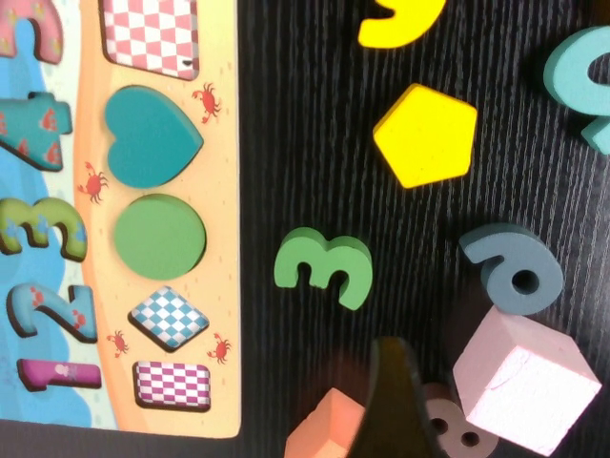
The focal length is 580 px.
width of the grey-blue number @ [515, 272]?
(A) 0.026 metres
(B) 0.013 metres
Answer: (A)
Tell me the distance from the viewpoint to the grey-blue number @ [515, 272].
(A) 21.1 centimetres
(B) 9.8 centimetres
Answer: (A)
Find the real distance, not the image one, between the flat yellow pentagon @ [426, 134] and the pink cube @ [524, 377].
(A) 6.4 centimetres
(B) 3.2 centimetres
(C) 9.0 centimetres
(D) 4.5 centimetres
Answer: (C)
